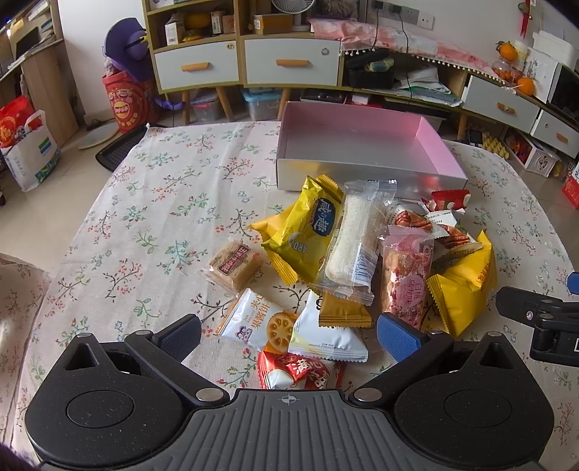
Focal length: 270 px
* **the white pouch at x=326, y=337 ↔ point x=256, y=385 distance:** 6.9 centimetres
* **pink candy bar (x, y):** x=407, y=275
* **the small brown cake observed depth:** 24.2 centimetres
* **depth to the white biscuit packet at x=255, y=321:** 21.8 centimetres
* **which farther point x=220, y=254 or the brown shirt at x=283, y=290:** not in view
